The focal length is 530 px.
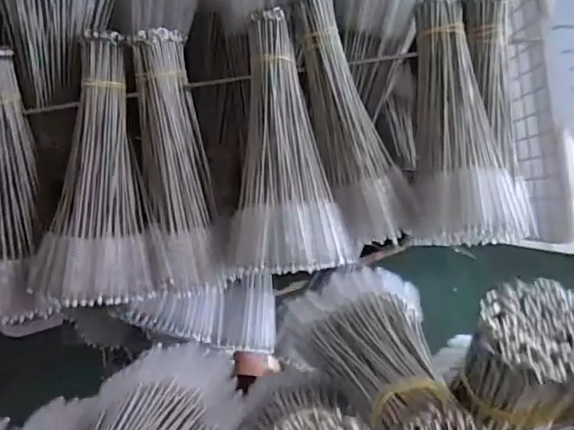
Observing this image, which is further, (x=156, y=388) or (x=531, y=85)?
(x=531, y=85)

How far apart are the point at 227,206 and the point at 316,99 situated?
13.3 cm

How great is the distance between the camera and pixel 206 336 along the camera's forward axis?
0.57 m

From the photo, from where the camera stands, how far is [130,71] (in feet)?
1.61

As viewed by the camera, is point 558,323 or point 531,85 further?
point 531,85

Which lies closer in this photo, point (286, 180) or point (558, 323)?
point (558, 323)

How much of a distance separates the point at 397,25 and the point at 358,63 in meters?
0.05

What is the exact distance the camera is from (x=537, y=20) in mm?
586

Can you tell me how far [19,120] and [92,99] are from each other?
0.234 feet

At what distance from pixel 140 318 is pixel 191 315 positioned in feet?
0.17

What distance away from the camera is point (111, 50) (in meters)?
0.48

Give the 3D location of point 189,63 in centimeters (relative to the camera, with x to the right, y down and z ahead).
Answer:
(-10.0, -15.5, 54.9)

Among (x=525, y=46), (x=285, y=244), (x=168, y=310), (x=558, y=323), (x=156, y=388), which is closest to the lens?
(x=558, y=323)

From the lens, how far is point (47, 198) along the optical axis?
50.0 cm

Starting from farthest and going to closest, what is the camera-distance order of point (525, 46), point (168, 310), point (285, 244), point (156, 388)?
point (525, 46) > point (168, 310) > point (285, 244) > point (156, 388)

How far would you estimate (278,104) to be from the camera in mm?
482

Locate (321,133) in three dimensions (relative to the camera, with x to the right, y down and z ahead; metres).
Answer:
(0.032, -0.076, 0.499)

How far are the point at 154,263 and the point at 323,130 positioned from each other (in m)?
0.20

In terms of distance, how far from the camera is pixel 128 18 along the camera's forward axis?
51.6 centimetres

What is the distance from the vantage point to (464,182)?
18.04 inches

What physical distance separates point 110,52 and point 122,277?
202mm

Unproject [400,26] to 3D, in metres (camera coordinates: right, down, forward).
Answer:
(0.109, -0.182, 0.515)

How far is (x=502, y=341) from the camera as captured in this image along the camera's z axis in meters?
0.21
